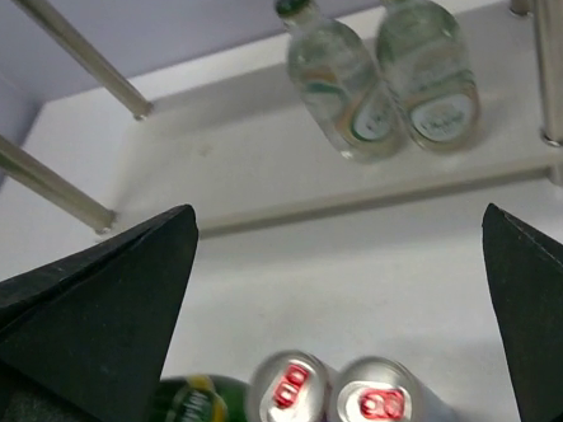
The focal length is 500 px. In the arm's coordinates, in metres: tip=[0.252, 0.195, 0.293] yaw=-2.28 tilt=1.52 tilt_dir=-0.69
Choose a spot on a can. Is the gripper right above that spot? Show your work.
Can: pixel (289, 393)
Going straight down, the gripper lands at: (496, 402)
Error right in the image ≈ -0.099 m
Error up in the image ≈ -0.012 m
Image right, in the arm's axes = (cos(yaw), sin(yaw)) = (cos(-2.28), sin(-2.28)) = (-0.651, -0.759)
Image up, in the arm's axes = (-sin(yaw), cos(yaw)) = (0.759, -0.651)
Move = error right × image right + error up × image up = -0.099 × (-0.651, -0.759) + (-0.012) × (0.759, -0.651) = (0.055, 0.083) m
Target = tip + move = (0.252, 0.195) + (0.055, 0.083) = (0.307, 0.278) m
Distance to move = √(0.055² + 0.083²) = 0.100 m
Lined up (within 0.02 m)? 0.100 ≥ 0.02, so no
